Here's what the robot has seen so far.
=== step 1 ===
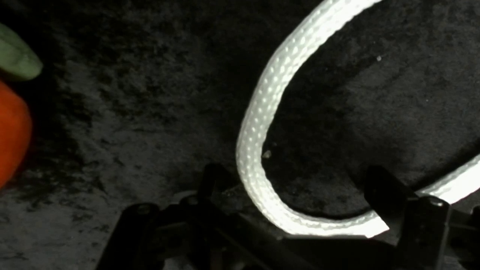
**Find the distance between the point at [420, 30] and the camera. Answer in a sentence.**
The camera's distance to the point at [420, 30] comes out to 13.5 cm.

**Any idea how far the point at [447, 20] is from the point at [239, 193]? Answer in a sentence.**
The distance from the point at [447, 20] to the point at [239, 193] is 13.9 cm.

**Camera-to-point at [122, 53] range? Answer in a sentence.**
The point at [122, 53] is at a depth of 13.3 cm.

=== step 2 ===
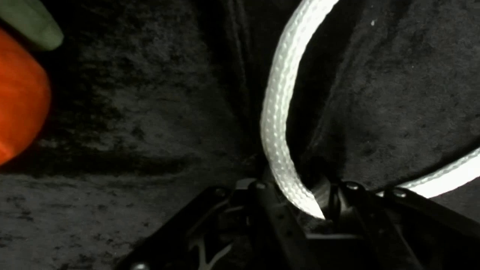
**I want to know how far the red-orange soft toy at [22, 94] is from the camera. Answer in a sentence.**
The camera is separated from the red-orange soft toy at [22, 94] by 11.8 cm.

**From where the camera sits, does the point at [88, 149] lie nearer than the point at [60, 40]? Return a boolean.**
false

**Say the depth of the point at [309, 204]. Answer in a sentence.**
The point at [309, 204] appears at a camera distance of 16.7 cm.

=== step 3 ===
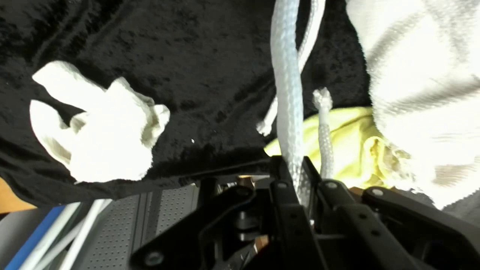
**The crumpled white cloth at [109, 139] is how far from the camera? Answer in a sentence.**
From where the picture was taken, the crumpled white cloth at [109, 139] is about 32.2 cm away.

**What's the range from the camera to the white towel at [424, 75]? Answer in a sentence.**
The white towel at [424, 75] has a depth from the camera of 26.8 cm.

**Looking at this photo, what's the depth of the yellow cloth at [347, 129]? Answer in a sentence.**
The z-distance from the camera to the yellow cloth at [347, 129] is 37.1 cm.

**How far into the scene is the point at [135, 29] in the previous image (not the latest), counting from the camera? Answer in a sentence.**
The point at [135, 29] in the previous image (not the latest) lies at roughly 14.0 cm from the camera.

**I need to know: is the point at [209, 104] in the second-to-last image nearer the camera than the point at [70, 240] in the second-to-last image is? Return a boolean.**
true

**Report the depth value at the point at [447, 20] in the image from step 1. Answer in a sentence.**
From where the picture was taken, the point at [447, 20] in the image from step 1 is about 13.3 cm away.

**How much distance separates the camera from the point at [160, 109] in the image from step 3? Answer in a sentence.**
The camera is separated from the point at [160, 109] in the image from step 3 by 34.9 cm.

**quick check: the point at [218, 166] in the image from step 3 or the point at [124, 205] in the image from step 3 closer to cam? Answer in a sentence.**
Between the point at [218, 166] in the image from step 3 and the point at [124, 205] in the image from step 3, the one that comes first in depth is the point at [218, 166] in the image from step 3.

